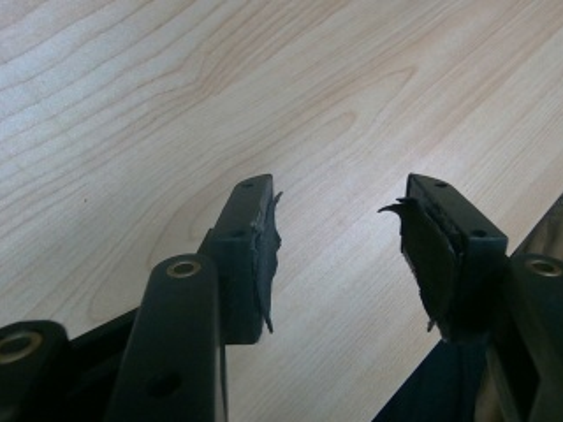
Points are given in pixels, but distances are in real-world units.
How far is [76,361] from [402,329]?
170mm

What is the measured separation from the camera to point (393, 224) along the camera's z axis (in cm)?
20.2

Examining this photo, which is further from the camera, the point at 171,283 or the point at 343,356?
the point at 343,356

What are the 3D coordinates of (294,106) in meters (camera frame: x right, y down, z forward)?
(0.007, -0.052, 0.191)

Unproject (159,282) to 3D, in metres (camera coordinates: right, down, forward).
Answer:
(-0.023, 0.013, 0.073)

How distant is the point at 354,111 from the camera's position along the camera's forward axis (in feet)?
0.656

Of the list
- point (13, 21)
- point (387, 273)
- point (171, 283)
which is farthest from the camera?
point (387, 273)

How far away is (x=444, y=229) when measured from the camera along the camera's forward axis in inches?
3.26

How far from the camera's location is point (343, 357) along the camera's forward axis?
0.624 feet

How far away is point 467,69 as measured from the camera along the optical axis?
222 millimetres

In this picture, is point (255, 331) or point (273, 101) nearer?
point (255, 331)

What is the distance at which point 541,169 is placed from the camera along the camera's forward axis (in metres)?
0.234

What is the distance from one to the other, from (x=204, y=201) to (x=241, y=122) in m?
0.042

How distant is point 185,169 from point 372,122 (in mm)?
100

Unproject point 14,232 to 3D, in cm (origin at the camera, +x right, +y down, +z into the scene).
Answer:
(-10.4, 0.9, 15.7)

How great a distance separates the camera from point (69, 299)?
161 mm

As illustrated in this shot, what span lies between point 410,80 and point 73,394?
20.9 cm

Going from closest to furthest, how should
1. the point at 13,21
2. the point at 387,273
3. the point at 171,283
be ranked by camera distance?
the point at 171,283 < the point at 13,21 < the point at 387,273

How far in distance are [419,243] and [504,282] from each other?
2.5 cm

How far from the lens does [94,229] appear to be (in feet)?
0.540

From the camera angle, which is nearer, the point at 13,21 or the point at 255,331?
the point at 255,331

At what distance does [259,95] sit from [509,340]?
153 millimetres

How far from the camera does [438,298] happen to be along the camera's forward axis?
83mm
